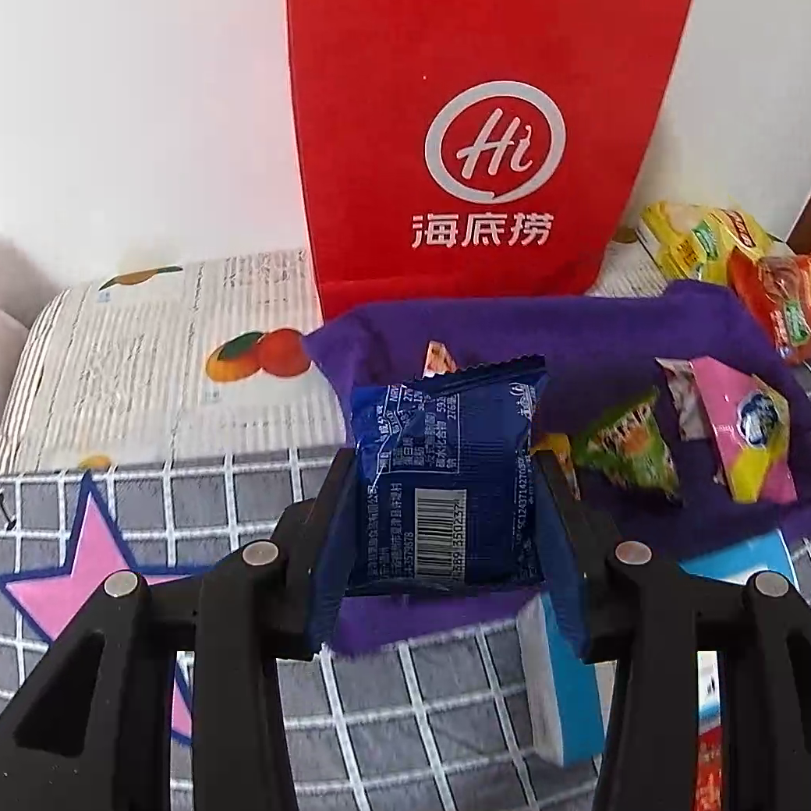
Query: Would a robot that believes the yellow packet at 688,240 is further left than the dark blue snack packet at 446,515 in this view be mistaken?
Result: Yes.
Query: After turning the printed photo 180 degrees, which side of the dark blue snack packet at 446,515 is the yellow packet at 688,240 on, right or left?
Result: Left.
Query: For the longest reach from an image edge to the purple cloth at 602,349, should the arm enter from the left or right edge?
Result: Left.
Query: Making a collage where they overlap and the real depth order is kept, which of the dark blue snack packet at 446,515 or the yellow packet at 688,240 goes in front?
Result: The dark blue snack packet.
